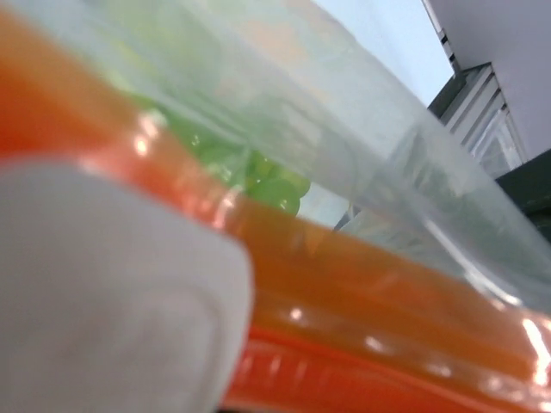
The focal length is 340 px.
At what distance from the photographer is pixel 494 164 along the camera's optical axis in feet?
1.749

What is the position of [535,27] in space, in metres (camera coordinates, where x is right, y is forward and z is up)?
(0.352, 0.452, 0.237)

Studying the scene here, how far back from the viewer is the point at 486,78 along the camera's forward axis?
1.724ft

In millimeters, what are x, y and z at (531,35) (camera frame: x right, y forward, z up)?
(353, 461, 231)

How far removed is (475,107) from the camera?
505mm

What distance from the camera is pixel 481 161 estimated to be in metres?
0.512

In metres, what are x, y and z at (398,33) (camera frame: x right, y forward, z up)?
(0.152, 0.418, 0.212)

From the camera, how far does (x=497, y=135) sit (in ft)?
1.752

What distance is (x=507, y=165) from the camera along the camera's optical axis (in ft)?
1.812

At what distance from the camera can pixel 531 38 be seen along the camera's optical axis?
18.23 inches

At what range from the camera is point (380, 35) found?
15.80 inches

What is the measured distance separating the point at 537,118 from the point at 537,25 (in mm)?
152

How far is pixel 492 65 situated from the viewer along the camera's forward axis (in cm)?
52.0
